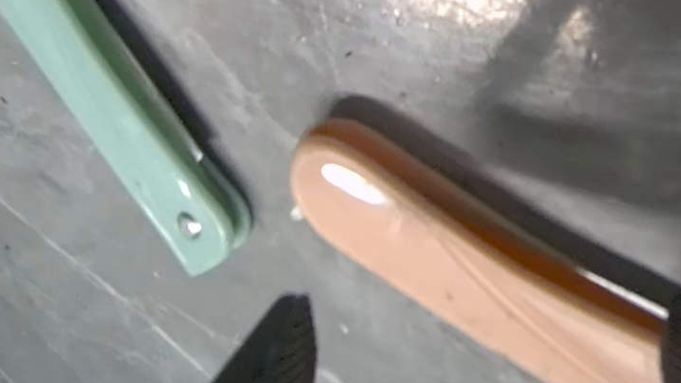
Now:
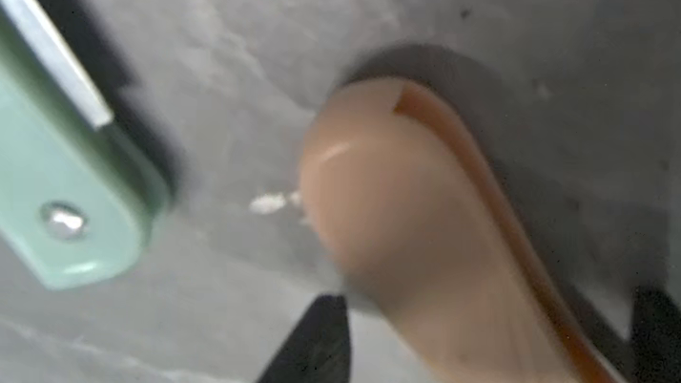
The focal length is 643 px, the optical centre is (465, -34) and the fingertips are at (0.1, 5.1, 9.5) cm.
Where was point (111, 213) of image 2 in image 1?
[208, 218]
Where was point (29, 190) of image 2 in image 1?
[169, 205]
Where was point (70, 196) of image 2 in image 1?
[188, 208]
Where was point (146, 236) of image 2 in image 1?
[233, 235]
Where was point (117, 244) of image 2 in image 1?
[216, 240]
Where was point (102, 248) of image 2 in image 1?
[209, 244]
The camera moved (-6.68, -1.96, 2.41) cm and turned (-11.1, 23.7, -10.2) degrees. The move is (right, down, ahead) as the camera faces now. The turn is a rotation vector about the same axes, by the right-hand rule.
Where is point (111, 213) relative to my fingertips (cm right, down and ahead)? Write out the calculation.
Same point in image 1: (208, 218)
Lens distortion: small
With the camera's turn undone = (208, 218) rotated by (11.1, -23.7, 10.2) degrees = (-204, 50)
Shift in x = -204 - 111 = -315 px
Pixels from centre = -204 - 465 = -669 px
Depth = (focal length · move right - pixels from centre · move ahead) / shift = (643 · (-6.68) - (-669) · 2.41) / (-315) = (-4295.24 - (-1612.29)) / (-315) = -2682.95 / (-315) = 8.5 cm
Right of the camera ≈ -4.7 cm
Down from the camera ≈ 3.1 cm
From the fingertips = (right, down, depth) - fingertips = (-4.7, 3.1, 8.5) - (0.1, 5.1, 9.5) = (-4.8, -2.0, -1.0) cm
If I closed now, would that point be between the fingertips? no
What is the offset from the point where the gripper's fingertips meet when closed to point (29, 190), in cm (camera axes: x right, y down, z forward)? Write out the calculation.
Same point in image 1: (169, 205)
Lens distortion: small
With the camera's turn undone = (169, 205) rotated by (11.1, -23.7, 10.2) degrees = (-271, 30)
Shift in x = -271 - 29 = -300 px
Pixels from centre = -271 - 465 = -736 px
Depth = (focal length · move right - pixels from centre · move ahead) / shift = (643 · (-6.68) - (-736) · 2.41) / (-300) = (-4295.24 - (-1773.76)) / (-300) = -2521.48 / (-300) = 8.4 cm
Right of the camera ≈ -5.8 cm
Down from the camera ≈ 2.8 cm
From the fingertips = (right, down, depth) - fingertips = (-5.8, 2.8, 8.4) - (0.1, 5.1, 9.5) = (-5.9, -2.3, -1.1) cm
If I closed now, would that point be between the fingertips? no
